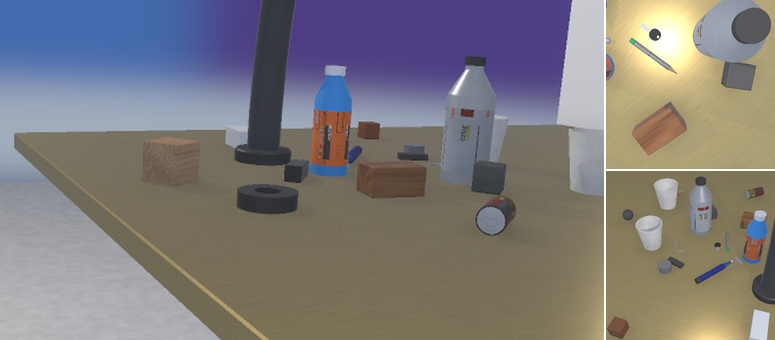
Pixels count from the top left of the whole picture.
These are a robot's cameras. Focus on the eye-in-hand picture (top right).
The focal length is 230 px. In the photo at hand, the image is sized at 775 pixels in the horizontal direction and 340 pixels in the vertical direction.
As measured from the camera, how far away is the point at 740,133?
410mm

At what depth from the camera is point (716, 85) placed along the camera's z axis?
1.288 feet

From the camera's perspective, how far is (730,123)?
1.332 ft

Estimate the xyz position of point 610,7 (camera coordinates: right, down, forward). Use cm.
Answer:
(-13.1, -12.5, 35.7)

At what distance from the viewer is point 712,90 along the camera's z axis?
0.393m

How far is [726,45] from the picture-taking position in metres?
0.232

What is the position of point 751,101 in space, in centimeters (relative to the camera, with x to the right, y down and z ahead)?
(10.4, 3.0, 40.2)

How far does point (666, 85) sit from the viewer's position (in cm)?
38.6

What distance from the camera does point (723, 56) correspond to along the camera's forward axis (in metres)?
0.250

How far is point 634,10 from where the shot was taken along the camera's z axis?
36.1cm

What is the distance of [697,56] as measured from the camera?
15.04 inches
